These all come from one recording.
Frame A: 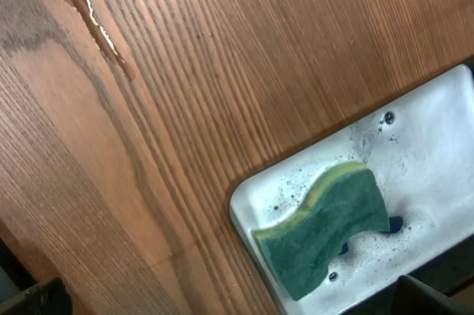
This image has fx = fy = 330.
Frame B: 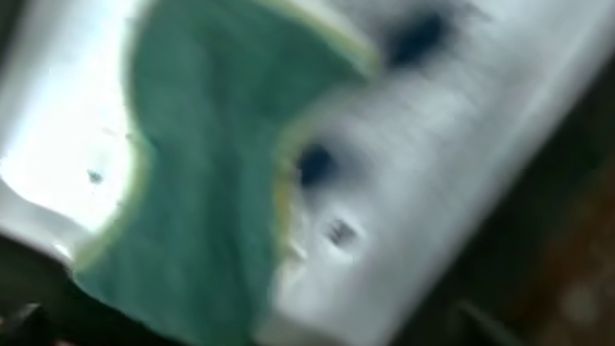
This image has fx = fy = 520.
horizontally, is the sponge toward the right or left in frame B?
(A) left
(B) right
(A)
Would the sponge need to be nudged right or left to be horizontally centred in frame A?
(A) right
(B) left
(B)
